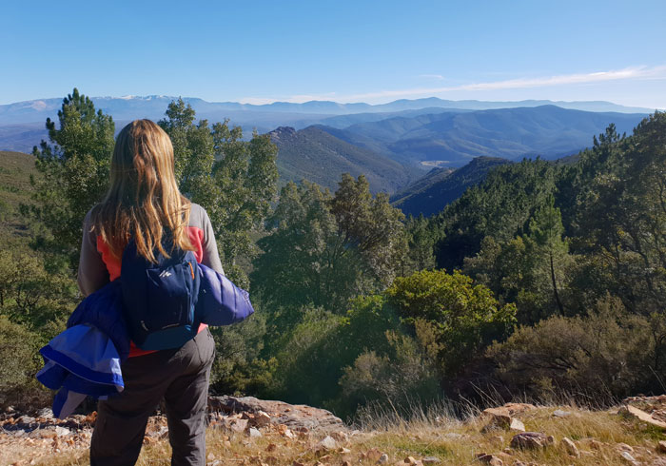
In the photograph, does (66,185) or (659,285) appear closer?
(66,185)

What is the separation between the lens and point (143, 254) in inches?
73.8

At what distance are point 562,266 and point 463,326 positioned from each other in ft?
29.7

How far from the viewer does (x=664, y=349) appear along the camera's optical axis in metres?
9.47

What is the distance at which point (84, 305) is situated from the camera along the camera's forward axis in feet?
6.15

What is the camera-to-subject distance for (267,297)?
1970 centimetres

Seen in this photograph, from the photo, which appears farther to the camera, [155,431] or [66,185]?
[66,185]

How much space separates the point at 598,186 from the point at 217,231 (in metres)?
16.5

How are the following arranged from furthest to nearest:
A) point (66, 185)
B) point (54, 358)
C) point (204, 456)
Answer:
point (66, 185) > point (204, 456) > point (54, 358)

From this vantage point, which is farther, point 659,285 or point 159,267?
point 659,285

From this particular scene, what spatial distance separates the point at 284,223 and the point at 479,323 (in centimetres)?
1082

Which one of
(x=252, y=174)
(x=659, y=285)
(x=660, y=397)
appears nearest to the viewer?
(x=660, y=397)

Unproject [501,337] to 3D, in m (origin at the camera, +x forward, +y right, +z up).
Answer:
(15.36, 6.93, -4.28)

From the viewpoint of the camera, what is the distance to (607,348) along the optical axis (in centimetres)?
987

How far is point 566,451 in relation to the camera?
3182mm

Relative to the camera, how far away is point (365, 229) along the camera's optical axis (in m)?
19.3

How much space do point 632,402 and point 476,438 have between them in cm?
289

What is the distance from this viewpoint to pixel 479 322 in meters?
15.2

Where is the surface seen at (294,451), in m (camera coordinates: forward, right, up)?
(3.80, -0.39, -2.22)

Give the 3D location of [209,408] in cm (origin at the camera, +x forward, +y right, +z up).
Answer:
(743, -245, -349)

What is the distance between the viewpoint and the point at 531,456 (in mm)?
3211

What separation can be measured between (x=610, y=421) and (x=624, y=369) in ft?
24.2

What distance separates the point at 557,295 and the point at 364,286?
31.6ft
